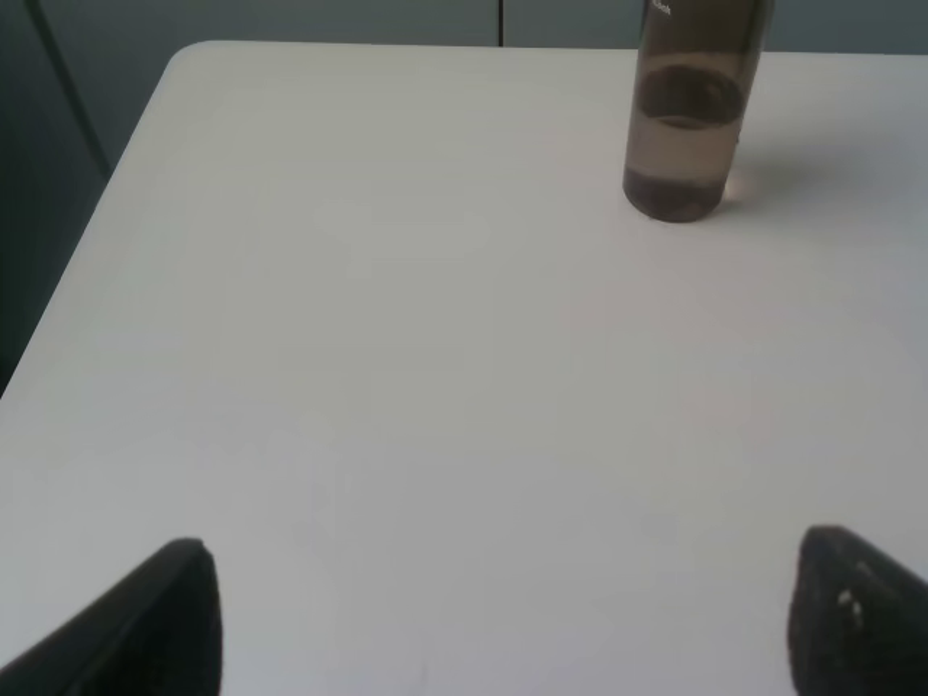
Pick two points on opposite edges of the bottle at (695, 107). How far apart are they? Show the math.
Physical size ≈ 5.4 cm
Edge pixels: (633, 99), (742, 114)
Size in the image = √((742 - 633)² + (114 - 99)²) = 110 px
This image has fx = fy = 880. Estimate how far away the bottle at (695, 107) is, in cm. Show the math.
Distance = focal length · physical size / size in the image = 880 · 5.4 / 110 = 43.2 cm
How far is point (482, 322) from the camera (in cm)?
42.2
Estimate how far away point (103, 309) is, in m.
0.433
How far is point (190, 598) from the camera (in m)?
0.101
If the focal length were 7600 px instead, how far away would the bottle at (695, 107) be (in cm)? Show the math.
Distance = focal length · physical size / size in the image = 7600 · 5.4 / 110 = 373.1 cm
